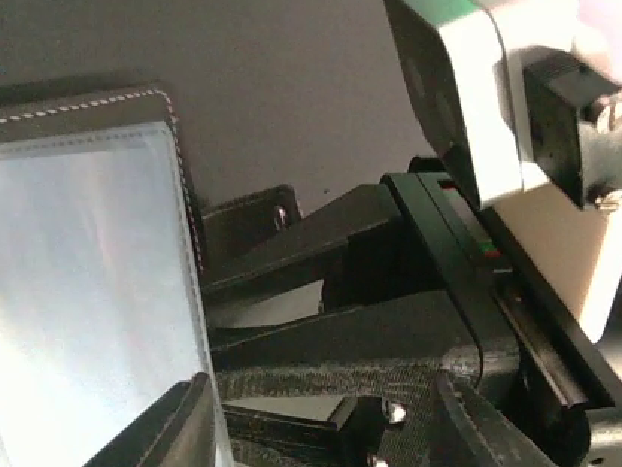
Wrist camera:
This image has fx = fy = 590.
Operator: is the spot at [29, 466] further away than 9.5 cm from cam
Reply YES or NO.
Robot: YES.
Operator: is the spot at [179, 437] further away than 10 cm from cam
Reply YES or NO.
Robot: NO.
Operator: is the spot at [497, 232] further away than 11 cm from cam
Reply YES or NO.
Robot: YES.
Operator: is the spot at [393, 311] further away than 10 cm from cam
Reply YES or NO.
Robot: YES.
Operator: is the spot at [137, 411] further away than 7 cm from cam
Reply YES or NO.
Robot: YES.
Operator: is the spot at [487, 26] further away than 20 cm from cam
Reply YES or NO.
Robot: NO.
